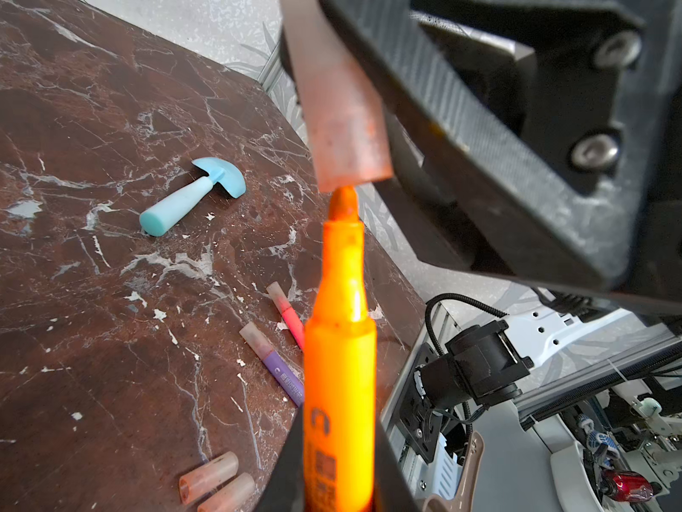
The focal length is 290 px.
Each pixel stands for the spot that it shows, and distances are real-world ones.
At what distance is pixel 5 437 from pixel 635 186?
0.927ft

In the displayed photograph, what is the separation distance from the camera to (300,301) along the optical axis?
0.380 meters

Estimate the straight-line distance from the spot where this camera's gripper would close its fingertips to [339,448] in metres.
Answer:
0.043

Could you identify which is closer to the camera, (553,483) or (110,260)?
(110,260)

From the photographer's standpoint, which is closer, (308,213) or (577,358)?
(308,213)

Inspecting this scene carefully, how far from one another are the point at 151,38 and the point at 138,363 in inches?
21.86

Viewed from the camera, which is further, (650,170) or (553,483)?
(553,483)

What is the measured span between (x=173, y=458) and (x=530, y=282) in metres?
0.241

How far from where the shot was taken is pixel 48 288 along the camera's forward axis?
0.670ft

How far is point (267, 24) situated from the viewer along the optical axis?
703 mm

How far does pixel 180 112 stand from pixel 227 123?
94mm

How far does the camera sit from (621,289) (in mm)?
62

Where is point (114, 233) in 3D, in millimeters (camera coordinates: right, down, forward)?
(-207, -20, 260)

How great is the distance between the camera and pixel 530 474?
527 millimetres

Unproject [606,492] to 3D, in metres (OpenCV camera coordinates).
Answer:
(0.499, 0.414, 0.544)

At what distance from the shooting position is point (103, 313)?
0.219 metres

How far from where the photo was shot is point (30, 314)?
7.46 inches

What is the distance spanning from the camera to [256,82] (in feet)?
2.444

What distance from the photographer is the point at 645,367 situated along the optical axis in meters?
0.556

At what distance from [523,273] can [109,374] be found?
0.256 metres

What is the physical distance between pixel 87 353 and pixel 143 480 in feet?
0.288

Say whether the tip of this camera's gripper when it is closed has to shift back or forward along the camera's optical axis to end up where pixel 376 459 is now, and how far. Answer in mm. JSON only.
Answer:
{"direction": "back", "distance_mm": 24}

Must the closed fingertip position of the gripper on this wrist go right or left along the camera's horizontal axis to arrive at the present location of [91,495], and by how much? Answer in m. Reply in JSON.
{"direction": "left", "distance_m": 0.142}

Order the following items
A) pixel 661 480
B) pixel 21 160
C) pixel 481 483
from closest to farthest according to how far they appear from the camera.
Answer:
pixel 21 160 → pixel 481 483 → pixel 661 480

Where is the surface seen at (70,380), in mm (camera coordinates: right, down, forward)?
(-176, 75, 185)

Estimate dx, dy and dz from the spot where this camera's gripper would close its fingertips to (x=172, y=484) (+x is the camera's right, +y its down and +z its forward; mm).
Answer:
(-110, 91, 96)

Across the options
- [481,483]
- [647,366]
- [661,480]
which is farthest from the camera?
[661,480]
